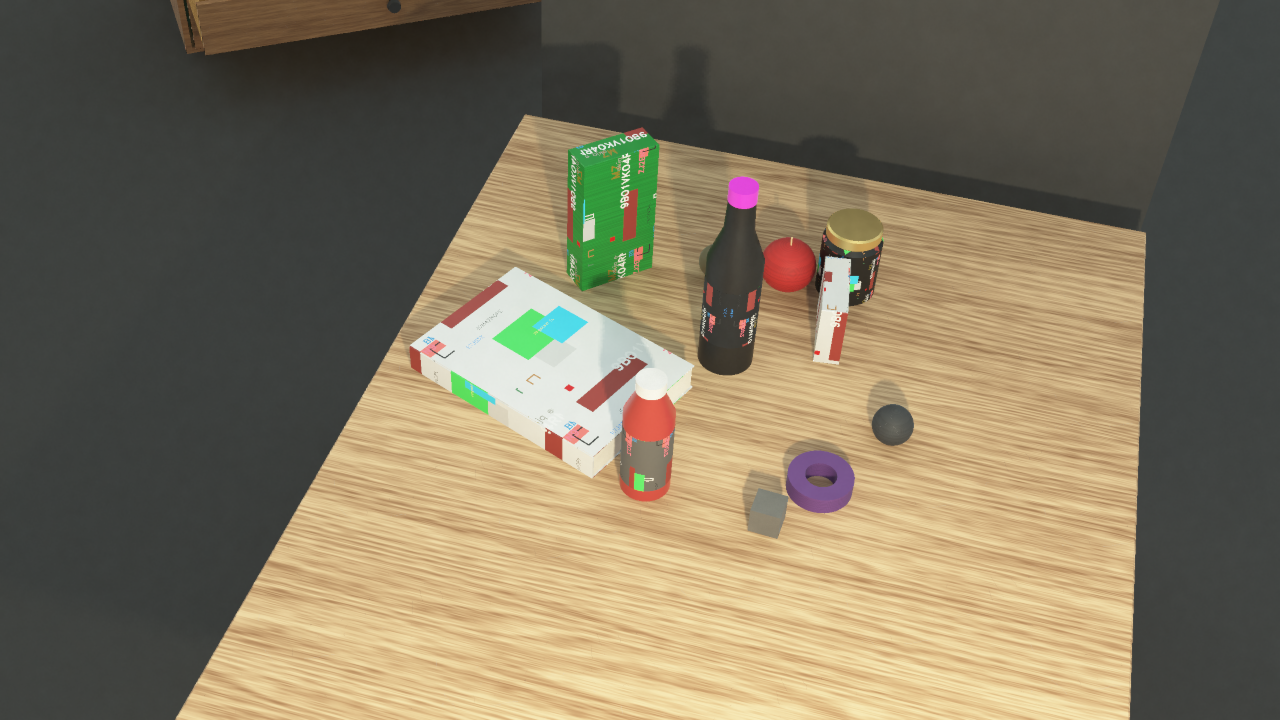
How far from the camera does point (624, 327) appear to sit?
5.302ft

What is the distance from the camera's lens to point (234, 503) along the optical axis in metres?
2.28

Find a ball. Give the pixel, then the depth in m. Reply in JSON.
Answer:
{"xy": [892, 424], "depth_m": 1.520}

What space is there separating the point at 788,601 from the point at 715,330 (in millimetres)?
317

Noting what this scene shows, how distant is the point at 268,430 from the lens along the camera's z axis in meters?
2.39

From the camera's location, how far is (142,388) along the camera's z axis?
244.8 centimetres

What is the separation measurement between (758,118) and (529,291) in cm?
50.2

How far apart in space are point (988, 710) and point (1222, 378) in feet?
4.78

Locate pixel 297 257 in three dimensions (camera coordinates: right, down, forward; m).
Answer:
(-0.616, -0.184, 2.703)

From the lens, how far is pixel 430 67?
3170 millimetres

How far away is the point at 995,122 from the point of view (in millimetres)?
1902

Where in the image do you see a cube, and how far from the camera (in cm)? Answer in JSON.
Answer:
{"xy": [767, 513], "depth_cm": 143.5}

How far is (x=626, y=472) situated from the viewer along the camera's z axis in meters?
1.46

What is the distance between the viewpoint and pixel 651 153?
1622 millimetres

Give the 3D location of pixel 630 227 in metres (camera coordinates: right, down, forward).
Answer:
(-0.011, -0.148, 1.678)

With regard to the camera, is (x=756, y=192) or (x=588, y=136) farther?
(x=588, y=136)

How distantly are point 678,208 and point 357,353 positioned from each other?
895 mm

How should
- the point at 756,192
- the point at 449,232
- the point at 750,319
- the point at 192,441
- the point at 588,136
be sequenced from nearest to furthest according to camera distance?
the point at 756,192 → the point at 750,319 → the point at 588,136 → the point at 192,441 → the point at 449,232

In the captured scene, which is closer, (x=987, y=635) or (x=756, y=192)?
(x=987, y=635)
